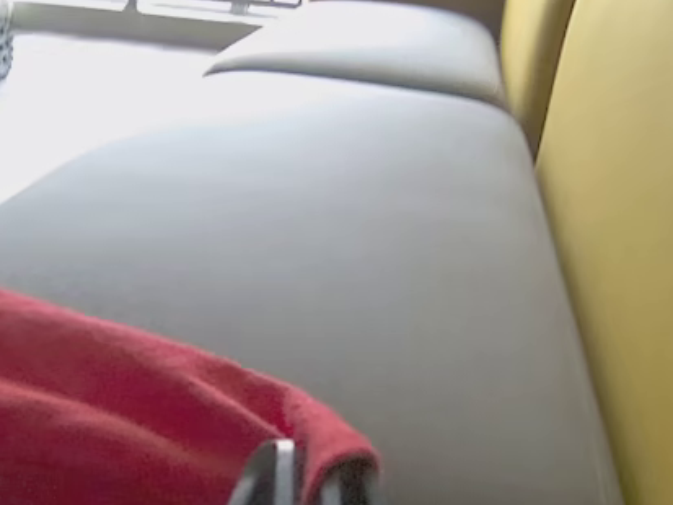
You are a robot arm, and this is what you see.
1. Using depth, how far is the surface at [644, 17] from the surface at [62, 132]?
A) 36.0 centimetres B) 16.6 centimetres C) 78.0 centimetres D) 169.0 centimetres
D) 169.0 centimetres
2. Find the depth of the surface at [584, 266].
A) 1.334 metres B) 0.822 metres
B) 0.822 metres
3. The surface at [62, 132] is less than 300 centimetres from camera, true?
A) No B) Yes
B) Yes
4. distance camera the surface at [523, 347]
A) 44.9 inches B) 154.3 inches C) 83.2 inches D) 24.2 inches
D) 24.2 inches
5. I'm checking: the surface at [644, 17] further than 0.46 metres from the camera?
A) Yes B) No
A) Yes
